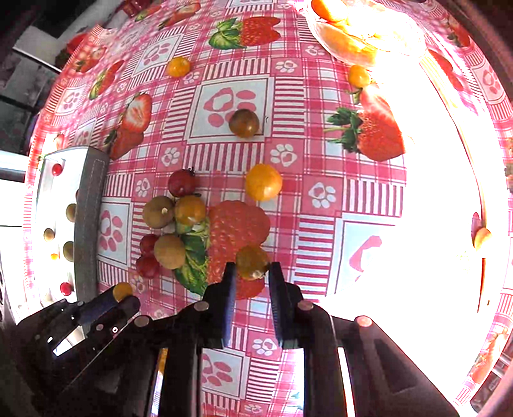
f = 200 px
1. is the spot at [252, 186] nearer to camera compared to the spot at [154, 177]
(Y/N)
Y.
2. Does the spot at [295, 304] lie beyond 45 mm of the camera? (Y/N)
Y.
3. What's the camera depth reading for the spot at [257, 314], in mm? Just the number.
136
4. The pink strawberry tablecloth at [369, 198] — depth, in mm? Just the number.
123
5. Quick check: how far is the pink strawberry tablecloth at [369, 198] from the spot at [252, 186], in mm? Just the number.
83
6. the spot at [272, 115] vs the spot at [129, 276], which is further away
spot at [129, 276]
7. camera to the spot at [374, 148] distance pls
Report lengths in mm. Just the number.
122
